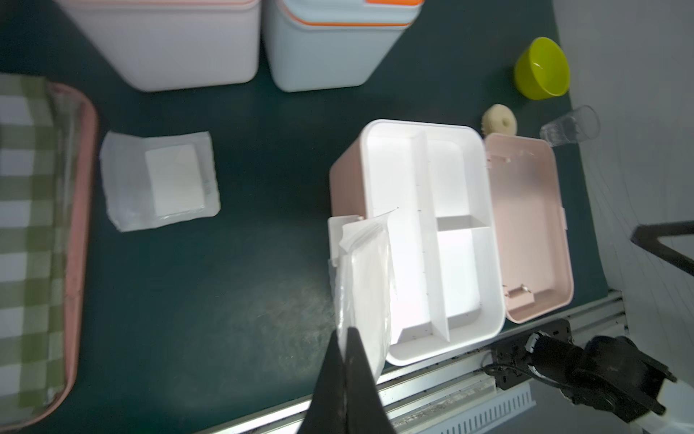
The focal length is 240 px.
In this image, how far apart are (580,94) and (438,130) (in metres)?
0.602

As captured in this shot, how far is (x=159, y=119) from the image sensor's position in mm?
291

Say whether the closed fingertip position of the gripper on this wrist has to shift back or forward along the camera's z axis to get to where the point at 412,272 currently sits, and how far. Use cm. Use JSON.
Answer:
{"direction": "forward", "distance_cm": 16.6}

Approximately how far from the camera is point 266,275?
310 millimetres

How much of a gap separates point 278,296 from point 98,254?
0.641ft

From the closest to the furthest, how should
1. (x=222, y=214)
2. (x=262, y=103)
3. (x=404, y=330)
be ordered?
(x=404, y=330) < (x=222, y=214) < (x=262, y=103)

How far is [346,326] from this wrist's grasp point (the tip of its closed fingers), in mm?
10

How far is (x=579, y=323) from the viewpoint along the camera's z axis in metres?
0.493

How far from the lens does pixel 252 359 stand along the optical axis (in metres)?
0.294

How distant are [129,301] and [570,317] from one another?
0.733m

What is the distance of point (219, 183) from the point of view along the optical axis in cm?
30.5

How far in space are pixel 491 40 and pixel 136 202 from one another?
669 millimetres

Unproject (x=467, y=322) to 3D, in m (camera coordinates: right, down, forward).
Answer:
(0.143, 0.120, 0.278)

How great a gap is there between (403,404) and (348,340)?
36.0 cm

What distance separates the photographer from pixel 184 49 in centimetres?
23.6

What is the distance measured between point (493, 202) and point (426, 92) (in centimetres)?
22.1

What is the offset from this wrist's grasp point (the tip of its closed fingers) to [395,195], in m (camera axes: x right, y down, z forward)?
(0.057, -0.067, 0.169)

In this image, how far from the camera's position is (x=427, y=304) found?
26.3cm

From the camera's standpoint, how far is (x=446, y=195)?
11.28 inches

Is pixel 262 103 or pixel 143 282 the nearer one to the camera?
pixel 143 282

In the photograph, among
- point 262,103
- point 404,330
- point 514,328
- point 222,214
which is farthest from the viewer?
point 514,328

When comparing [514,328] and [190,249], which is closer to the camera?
[190,249]

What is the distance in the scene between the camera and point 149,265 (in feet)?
0.889

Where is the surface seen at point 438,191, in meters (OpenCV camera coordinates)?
(0.111, -0.022, 0.284)

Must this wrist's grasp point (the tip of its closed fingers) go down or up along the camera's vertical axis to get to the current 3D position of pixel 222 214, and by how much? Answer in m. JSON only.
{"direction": "up", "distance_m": 0.047}

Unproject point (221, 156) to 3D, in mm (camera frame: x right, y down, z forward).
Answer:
(-155, -65, 309)

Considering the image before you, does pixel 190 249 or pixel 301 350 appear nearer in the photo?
pixel 190 249
